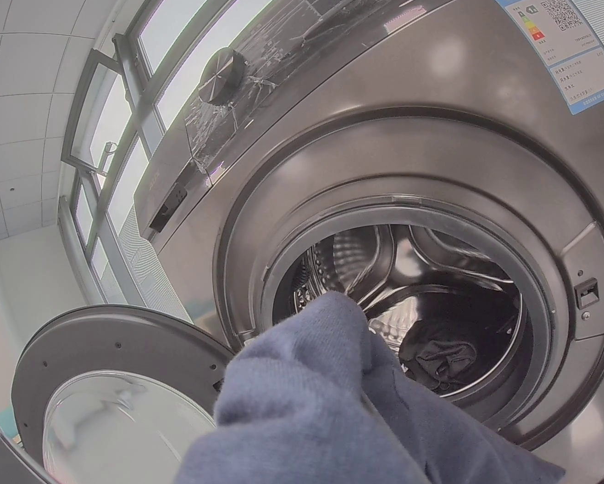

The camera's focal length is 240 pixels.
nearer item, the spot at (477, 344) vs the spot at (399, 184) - The spot at (399, 184)
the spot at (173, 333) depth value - 277 millimetres
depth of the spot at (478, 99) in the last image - 125 millimetres
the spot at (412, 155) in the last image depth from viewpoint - 164 millimetres
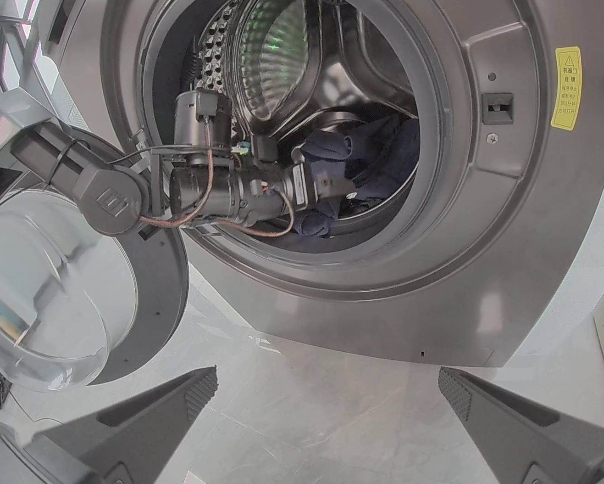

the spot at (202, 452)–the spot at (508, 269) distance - 694 millimetres
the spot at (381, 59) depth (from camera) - 323 millimetres
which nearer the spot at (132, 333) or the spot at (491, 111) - The spot at (491, 111)
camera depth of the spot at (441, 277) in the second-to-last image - 423 millimetres
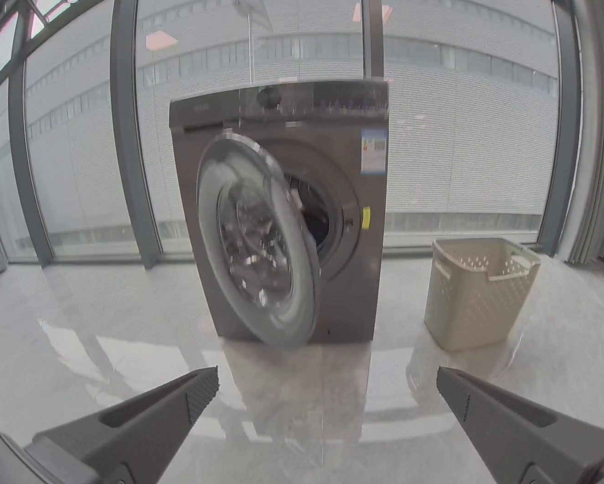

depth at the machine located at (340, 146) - 565 millimetres
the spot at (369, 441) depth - 480 millimetres
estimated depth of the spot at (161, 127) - 1291 millimetres
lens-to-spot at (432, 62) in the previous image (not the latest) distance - 113 millimetres
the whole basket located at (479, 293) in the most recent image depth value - 606 millimetres
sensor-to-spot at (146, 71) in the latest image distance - 1157 millimetres
